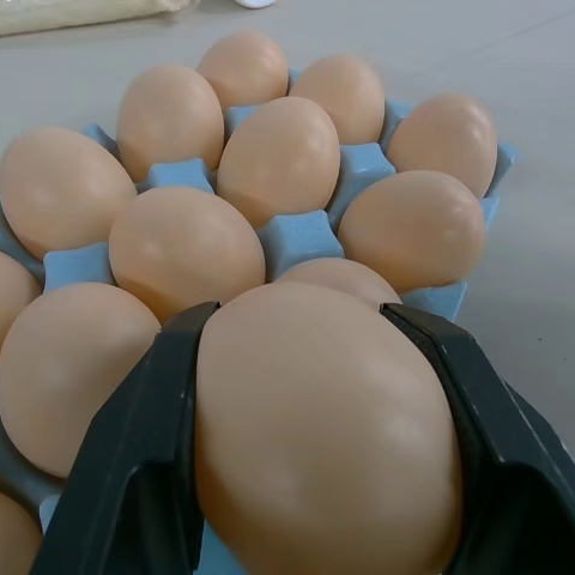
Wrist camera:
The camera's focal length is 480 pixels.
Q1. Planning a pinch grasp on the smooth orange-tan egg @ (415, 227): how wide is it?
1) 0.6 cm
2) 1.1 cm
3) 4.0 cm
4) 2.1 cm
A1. 3

